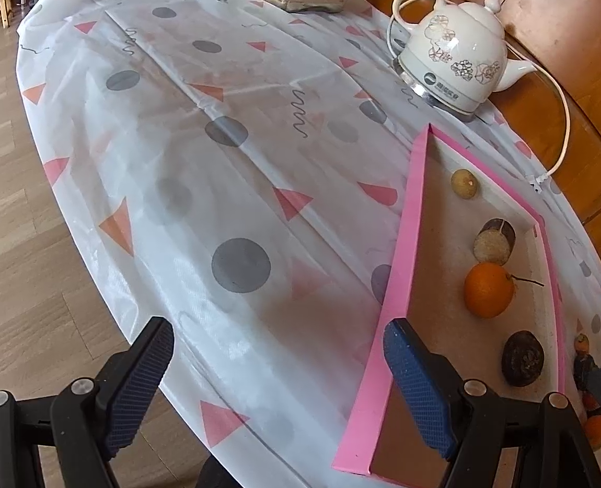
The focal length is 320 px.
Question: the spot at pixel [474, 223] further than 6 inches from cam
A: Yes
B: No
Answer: A

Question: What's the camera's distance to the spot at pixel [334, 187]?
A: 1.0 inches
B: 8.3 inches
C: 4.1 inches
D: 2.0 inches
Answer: B

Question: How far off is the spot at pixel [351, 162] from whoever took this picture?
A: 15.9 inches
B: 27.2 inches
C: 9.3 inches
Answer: C

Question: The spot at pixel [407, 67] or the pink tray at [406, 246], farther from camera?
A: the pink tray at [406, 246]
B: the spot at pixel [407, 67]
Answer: B

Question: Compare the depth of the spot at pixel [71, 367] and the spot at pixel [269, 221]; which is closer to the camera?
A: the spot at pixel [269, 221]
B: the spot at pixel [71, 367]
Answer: A

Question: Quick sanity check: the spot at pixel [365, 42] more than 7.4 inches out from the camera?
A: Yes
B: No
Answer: A

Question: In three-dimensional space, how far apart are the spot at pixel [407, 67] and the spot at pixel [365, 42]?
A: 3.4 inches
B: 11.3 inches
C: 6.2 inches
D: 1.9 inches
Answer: A

